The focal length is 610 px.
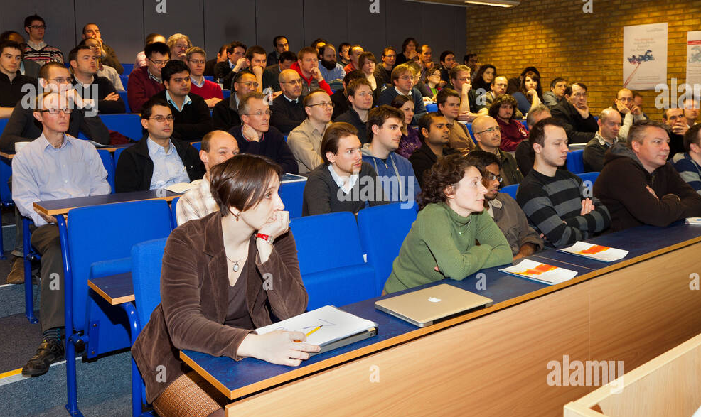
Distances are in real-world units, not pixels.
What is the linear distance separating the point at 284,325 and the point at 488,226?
3.85 ft

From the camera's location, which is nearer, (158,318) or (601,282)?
(158,318)

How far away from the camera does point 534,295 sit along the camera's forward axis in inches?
82.9

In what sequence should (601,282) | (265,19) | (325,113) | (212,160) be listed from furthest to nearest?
1. (265,19)
2. (325,113)
3. (212,160)
4. (601,282)

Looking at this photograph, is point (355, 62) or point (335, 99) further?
point (355, 62)

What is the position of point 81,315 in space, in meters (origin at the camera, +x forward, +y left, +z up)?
(2.84, 1.22, -0.49)

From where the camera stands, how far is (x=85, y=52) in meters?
5.38

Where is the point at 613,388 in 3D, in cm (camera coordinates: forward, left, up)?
(123, -54, -37)

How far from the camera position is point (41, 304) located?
9.97 feet

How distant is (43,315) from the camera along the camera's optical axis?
3018mm

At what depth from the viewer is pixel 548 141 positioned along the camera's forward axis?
3.14 meters

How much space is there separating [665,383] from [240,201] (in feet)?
4.10

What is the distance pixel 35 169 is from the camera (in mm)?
3567

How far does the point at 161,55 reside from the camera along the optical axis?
5.68 meters

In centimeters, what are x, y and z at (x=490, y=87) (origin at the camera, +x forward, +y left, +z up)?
(972, -223, 191)

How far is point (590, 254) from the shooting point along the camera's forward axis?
2554 millimetres

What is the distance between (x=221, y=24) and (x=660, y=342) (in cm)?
917

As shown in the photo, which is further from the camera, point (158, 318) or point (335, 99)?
point (335, 99)

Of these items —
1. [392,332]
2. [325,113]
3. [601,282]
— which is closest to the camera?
[392,332]

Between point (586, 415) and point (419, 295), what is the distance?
954 millimetres

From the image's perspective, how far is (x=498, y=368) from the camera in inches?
79.5

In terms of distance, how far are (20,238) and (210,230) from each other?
255 centimetres

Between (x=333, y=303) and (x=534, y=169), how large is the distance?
1.42 m
